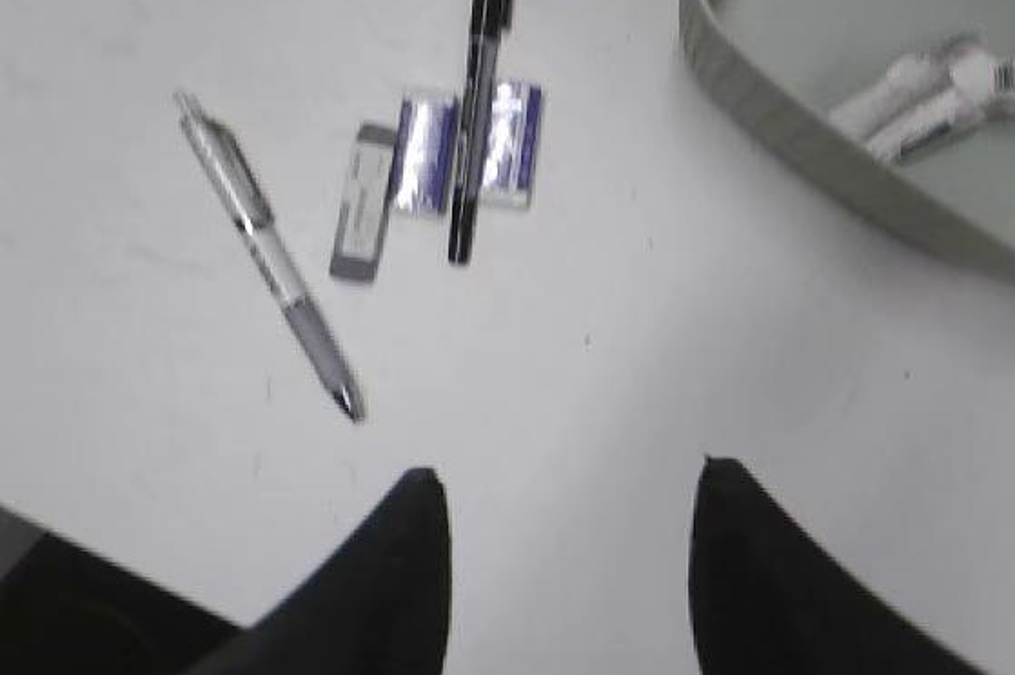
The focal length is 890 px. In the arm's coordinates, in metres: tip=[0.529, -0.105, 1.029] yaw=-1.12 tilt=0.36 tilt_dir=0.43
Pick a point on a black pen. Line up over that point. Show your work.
Black pen: at (476, 100)
Spot straight below the gripper: (560, 376)
Error right in the picture ≈ -0.032 m
Error up in the picture ≈ 0.106 m
Picture right, in the arm's axes = (cos(yaw), sin(yaw)) = (cos(-1.12), sin(-1.12)) = (0.436, -0.900)
Picture up, in the arm's axes = (-sin(yaw), cos(yaw)) = (0.900, 0.436)
Move = error right * picture right + error up * picture up = -0.032 * (0.436, -0.900) + 0.106 * (0.900, 0.436) = (0.081, 0.075) m
Goal = tip + move = (0.529, -0.105) + (0.081, 0.075) = (0.610, -0.030) m
Distance to move = sqrt(0.081^2 + 0.075^2) = 0.110 m
Lined up before moving (within 0.02 m)? 0.110 >= 0.02, so no
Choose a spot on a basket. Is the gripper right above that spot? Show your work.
Basket: at (817, 166)
Spot straight below the gripper: (560, 376)
Error right in the picture ≈ 0.094 m
Error up in the picture ≈ 0.080 m
Picture right, in the arm's axes = (cos(yaw), sin(yaw)) = (cos(-1.12), sin(-1.12)) = (0.436, -0.900)
Picture up, in the arm's axes = (-sin(yaw), cos(yaw)) = (0.900, 0.436)
Move = error right * picture right + error up * picture up = 0.094 * (0.436, -0.900) + 0.080 * (0.900, 0.436) = (0.113, -0.050) m
Goal = tip + move = (0.529, -0.105) + (0.113, -0.050) = (0.642, -0.155) m
Distance to move = sqrt(0.113^2 + (-0.050)^2) = 0.124 m
Lined up (within 0.02 m)? 0.124 >= 0.02, so no
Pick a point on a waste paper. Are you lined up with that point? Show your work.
Waste paper: at (945, 95)
Spot straight below the gripper: (560, 376)
Error right in the picture ≈ 0.145 m
Error up in the picture ≈ 0.107 m
Picture right, in the arm's axes = (cos(yaw), sin(yaw)) = (cos(-1.12), sin(-1.12)) = (0.436, -0.900)
Picture up, in the arm's axes = (-sin(yaw), cos(yaw)) = (0.900, 0.436)
Move = error right * picture right + error up * picture up = 0.145 * (0.436, -0.900) + 0.107 * (0.900, 0.436) = (0.160, -0.084) m
Goal = tip + move = (0.529, -0.105) + (0.160, -0.084) = (0.689, -0.189) m
Distance to move = sqrt(0.160^2 + (-0.084)^2) = 0.181 m
Lined up (within 0.02 m)? 0.181 >= 0.02, so no
